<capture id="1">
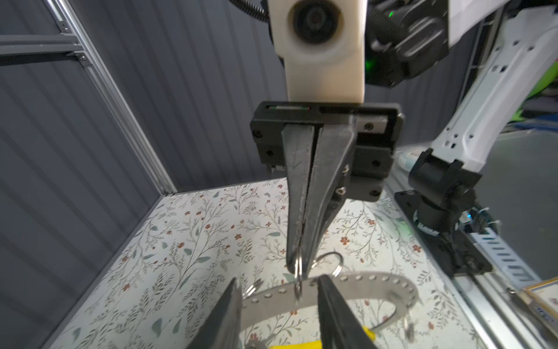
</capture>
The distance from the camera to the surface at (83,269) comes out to 0.467 m.
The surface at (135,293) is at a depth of 0.412 m.
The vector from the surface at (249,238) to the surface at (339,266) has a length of 0.211 m.
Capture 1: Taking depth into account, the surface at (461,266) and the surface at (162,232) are 0.665 m apart.
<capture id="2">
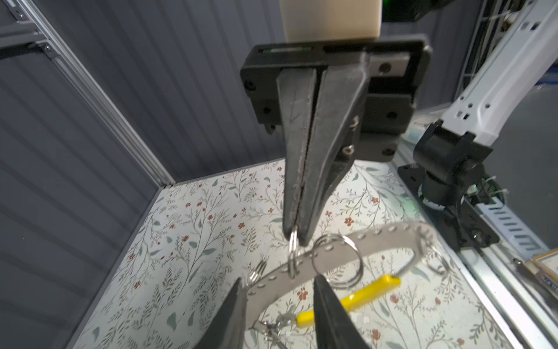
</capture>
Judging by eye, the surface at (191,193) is 0.622 m from the camera.
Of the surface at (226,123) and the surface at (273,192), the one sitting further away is the surface at (226,123).
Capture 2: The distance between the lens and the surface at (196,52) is 0.495 m.
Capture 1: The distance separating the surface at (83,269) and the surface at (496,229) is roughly 0.892 m.
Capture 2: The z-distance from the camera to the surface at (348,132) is 0.117 m.
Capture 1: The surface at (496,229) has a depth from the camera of 0.370 m.
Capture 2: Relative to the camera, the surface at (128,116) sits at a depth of 0.598 m.
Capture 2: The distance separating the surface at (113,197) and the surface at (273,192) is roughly 0.457 m.
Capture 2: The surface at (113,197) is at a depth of 0.556 m.
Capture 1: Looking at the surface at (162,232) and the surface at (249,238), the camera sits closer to the surface at (249,238).
